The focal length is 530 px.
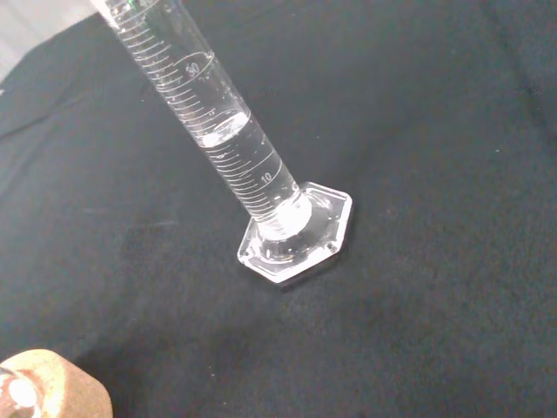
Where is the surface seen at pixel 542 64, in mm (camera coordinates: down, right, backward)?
(-73, 131, -269)

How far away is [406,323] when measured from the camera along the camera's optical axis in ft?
0.665

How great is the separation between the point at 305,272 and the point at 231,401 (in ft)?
0.213

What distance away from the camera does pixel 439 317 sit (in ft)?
0.650

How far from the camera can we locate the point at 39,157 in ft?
1.688

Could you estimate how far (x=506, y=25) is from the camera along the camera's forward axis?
30.6cm

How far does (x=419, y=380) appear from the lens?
0.607 ft

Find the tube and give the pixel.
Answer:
(228, 148)

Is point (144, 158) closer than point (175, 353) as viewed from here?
No

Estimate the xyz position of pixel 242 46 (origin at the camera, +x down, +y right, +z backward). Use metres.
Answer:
(-0.144, -0.034, -0.470)

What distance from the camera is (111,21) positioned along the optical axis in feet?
0.612

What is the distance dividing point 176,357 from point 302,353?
0.066m

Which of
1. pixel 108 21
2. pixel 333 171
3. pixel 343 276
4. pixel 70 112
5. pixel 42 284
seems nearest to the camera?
pixel 108 21

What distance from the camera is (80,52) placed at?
0.718 m

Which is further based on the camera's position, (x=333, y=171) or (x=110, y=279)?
(x=110, y=279)

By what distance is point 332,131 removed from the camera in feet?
1.030

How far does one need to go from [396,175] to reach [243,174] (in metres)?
0.080

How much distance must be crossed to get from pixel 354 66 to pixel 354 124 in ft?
0.215
